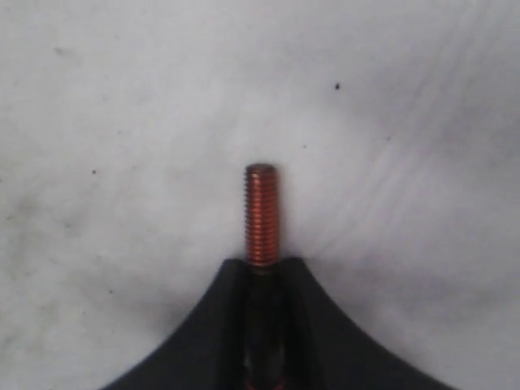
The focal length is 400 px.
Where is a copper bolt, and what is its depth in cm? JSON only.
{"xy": [262, 211], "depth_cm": 10.7}
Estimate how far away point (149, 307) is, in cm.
12.6
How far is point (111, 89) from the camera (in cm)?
11.0
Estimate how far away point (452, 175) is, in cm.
11.0
